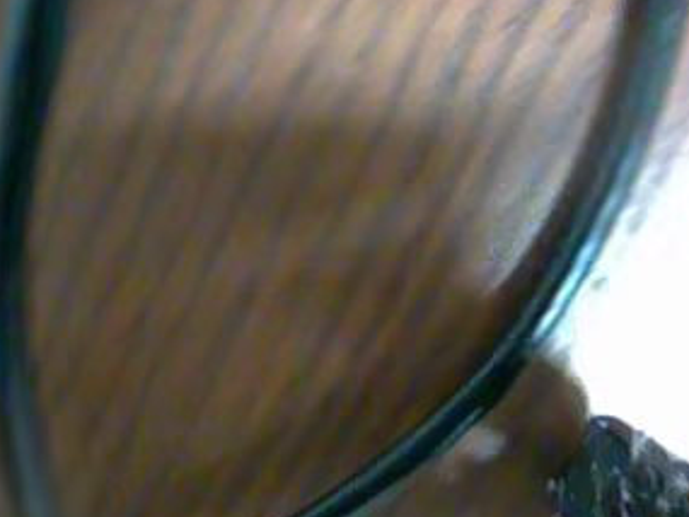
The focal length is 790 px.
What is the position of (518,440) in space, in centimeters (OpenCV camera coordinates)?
(2.1, 2.3, 10.3)

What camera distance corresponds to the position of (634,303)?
3.92 inches

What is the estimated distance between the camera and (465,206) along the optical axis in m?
0.098

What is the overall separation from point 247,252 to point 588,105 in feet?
0.147

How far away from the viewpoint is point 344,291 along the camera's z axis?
0.100 metres

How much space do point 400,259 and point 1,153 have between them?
0.054 metres

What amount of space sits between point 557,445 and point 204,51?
0.066 metres

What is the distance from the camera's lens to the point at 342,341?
0.332 feet

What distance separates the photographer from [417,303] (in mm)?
100

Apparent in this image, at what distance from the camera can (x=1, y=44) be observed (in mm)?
96

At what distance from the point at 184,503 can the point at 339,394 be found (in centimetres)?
2.6

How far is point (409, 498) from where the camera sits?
0.104 meters

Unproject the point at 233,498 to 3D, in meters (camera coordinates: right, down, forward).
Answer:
(-0.015, 0.032, 0.105)

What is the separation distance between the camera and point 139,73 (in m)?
0.096
